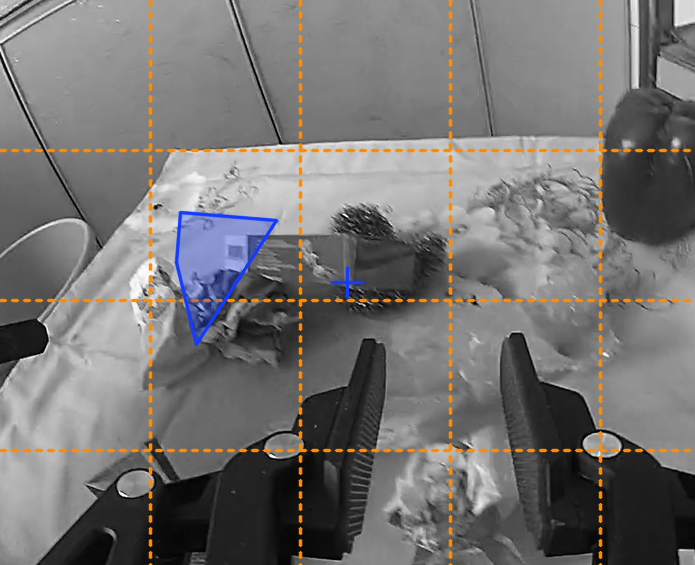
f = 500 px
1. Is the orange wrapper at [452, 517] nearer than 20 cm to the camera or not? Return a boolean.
True
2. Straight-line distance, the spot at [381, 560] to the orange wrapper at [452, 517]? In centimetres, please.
5.3
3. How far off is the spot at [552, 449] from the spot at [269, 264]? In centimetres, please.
22.0
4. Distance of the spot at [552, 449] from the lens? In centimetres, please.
7.7
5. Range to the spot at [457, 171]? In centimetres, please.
35.7
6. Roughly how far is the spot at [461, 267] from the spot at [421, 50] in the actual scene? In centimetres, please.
62.8
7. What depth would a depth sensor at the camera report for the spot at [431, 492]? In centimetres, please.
17.4
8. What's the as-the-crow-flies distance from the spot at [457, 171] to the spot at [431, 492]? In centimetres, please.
24.9
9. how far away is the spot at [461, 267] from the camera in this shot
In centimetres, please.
30.3
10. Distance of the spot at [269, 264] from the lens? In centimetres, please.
27.9
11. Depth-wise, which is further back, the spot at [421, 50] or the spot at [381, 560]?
spot at [421, 50]
